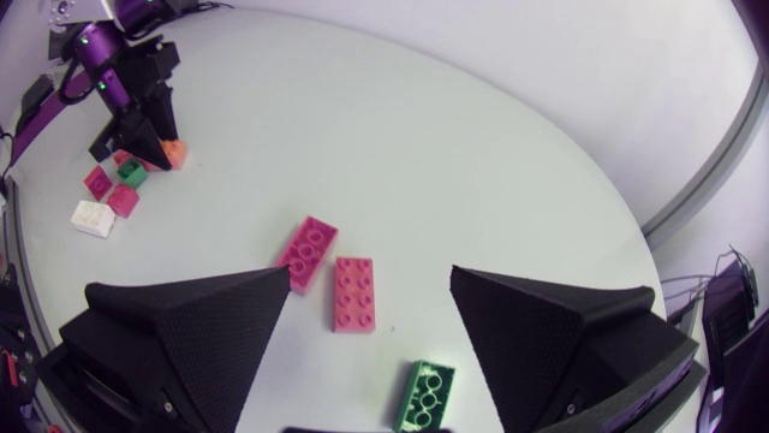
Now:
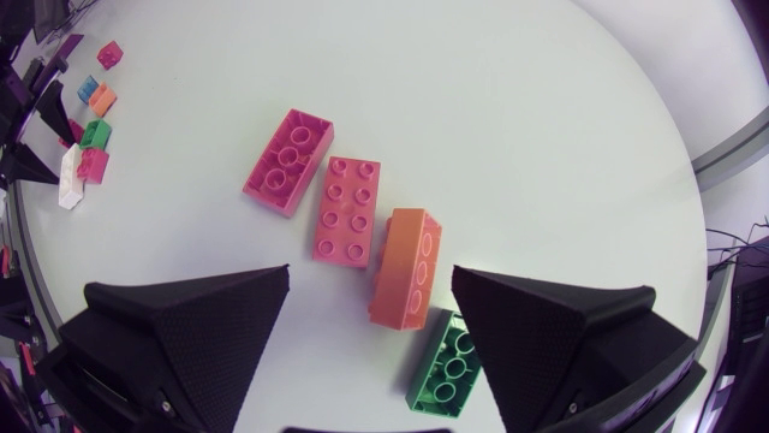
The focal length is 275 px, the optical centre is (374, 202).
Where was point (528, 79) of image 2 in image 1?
[483, 193]
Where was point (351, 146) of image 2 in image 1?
[350, 248]
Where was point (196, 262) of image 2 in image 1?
hidden
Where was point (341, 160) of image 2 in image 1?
[345, 259]
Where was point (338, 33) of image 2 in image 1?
[339, 153]
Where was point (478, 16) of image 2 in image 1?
[448, 139]
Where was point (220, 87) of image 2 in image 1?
[245, 184]
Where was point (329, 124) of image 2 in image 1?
[336, 230]
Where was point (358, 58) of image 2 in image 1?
[355, 177]
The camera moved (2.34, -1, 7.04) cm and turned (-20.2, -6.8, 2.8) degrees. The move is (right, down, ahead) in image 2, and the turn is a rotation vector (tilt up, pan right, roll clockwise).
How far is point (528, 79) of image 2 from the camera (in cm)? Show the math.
Match in image 1: (483, 193)
Lens distortion: too large to triangulate
Depth by eye ≈ 22.4 cm
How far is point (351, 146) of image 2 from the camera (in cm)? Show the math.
Match in image 1: (350, 248)
Lens distortion: small
With the camera's turn undone = (350, 248) rotated by (20.2, 6.8, -2.8) degrees = (383, 150)
Shift in x = 383 - 351 = 32 px
Pixels from centre = 383 - 374 = 9 px
Depth = (focal length * move right - pixels from centre * move ahead) / shift = (275 * 2.34 - 9 * 7.04) / 32 = (643.5 - 63.36) / 32 = 580.14 / 32 = 18.1 cm
